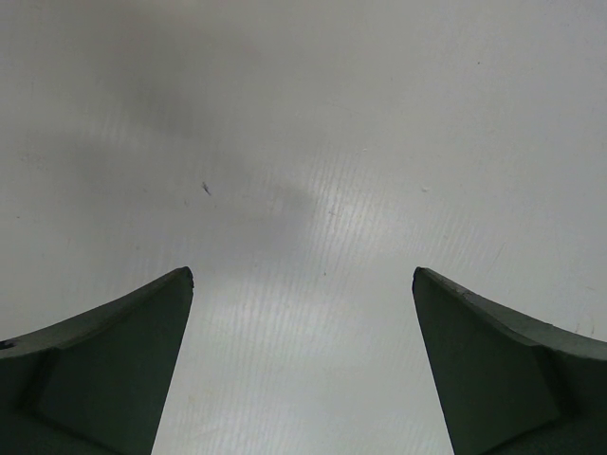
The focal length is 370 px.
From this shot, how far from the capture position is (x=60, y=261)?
20.2cm

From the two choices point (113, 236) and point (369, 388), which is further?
point (369, 388)

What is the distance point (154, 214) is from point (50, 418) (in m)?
0.150

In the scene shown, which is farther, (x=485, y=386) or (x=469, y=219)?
(x=469, y=219)

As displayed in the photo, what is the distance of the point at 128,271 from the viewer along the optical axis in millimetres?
210

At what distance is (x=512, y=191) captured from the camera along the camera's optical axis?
0.250m

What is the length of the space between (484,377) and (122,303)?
0.097 m

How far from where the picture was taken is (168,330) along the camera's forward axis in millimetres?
124

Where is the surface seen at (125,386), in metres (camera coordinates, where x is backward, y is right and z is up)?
(-0.095, -0.046, -0.039)

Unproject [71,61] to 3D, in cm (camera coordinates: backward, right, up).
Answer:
(-18.2, -11.5, 8.5)

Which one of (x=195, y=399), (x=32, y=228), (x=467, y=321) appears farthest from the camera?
(x=195, y=399)

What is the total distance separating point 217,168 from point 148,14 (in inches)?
3.24

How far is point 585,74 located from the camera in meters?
0.242

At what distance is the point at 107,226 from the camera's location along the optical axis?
20.3 centimetres

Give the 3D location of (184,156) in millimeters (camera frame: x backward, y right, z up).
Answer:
(-203, -65, 42)

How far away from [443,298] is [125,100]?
0.178m

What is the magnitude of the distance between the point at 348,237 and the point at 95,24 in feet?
0.574

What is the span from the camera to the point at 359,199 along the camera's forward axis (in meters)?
0.229

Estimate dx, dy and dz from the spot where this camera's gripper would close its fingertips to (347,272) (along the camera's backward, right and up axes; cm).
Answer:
(-8.9, 3.0, -0.8)

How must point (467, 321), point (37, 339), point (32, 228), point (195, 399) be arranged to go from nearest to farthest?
point (37, 339) < point (467, 321) < point (32, 228) < point (195, 399)

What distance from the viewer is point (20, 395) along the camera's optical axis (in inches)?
2.41

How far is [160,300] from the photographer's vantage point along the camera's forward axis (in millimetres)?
118

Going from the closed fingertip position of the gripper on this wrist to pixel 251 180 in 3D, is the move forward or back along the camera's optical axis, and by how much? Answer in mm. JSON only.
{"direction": "forward", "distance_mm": 64}

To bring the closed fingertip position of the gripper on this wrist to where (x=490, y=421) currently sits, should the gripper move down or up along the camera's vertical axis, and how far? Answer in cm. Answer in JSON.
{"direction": "down", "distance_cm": 2.8}

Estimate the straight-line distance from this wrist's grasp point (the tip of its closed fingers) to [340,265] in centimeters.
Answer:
9.0

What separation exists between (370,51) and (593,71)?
157mm

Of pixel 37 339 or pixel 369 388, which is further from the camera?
pixel 369 388
